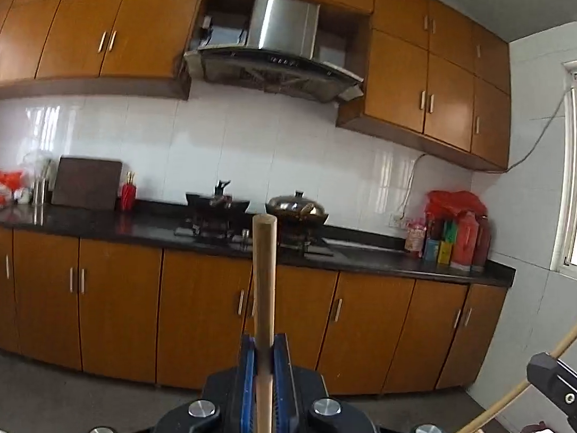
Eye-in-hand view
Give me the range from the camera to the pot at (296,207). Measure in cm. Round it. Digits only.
148

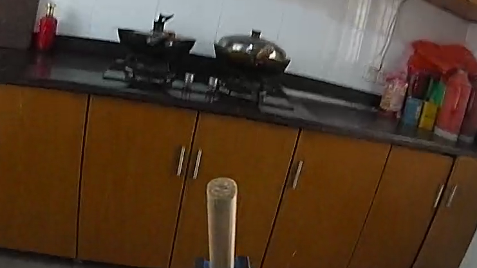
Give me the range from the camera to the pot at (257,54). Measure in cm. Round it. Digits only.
144

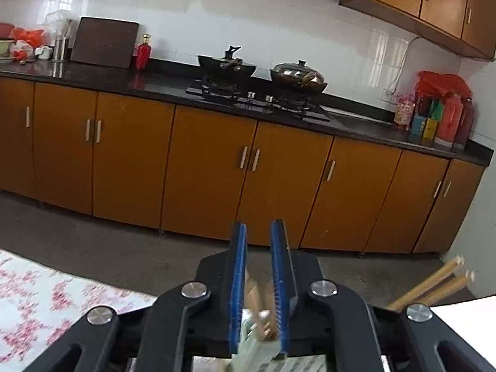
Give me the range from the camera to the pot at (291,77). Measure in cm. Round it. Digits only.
150

